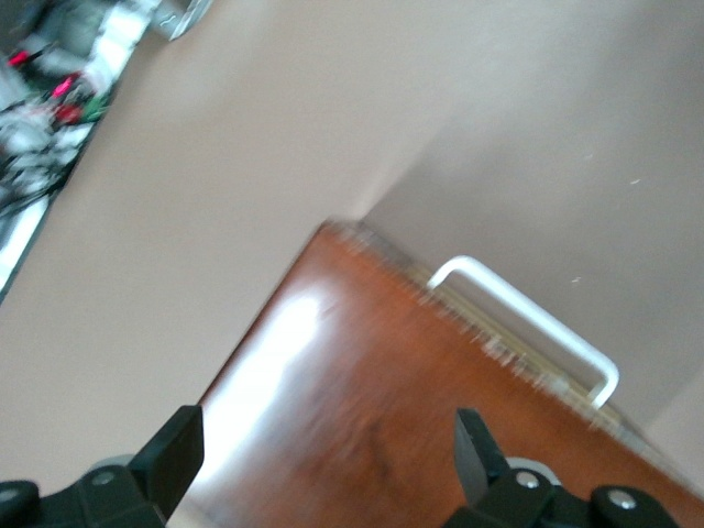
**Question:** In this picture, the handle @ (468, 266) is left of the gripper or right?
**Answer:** Right

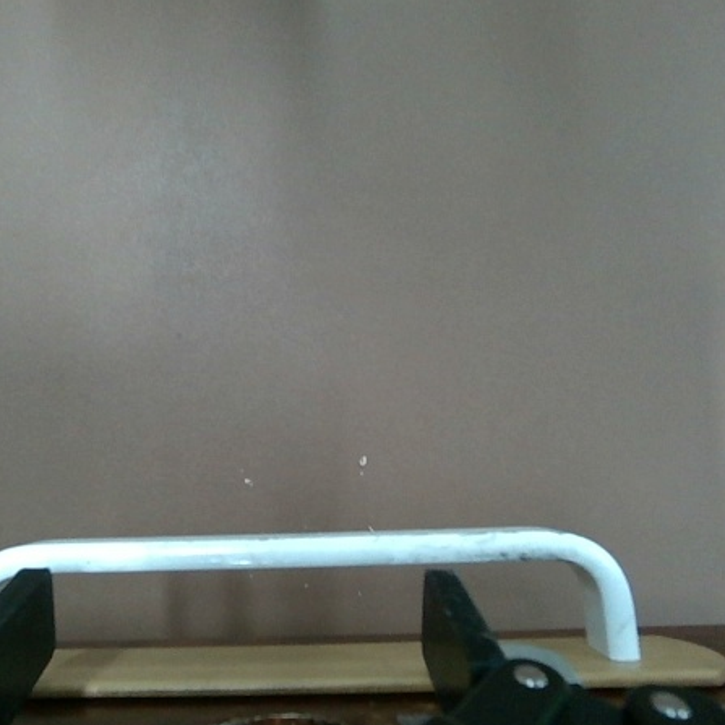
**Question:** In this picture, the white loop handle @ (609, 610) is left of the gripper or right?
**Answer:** Right

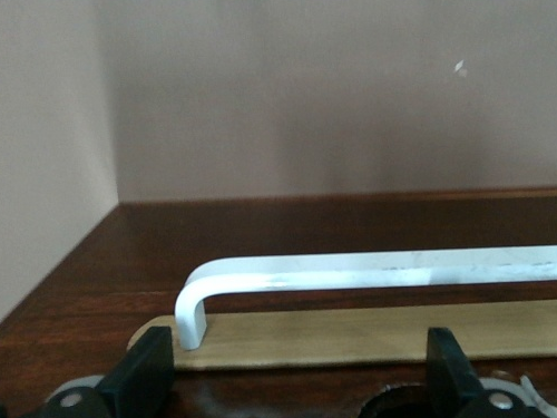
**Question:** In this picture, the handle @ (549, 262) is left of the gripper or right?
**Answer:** Right

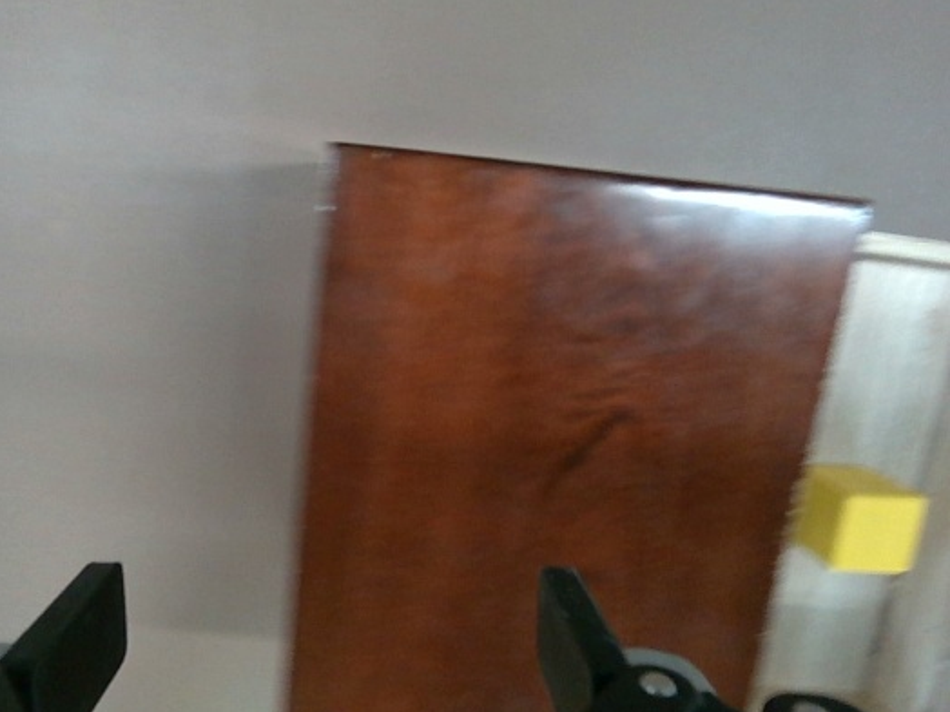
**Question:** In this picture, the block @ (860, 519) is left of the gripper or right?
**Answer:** Right

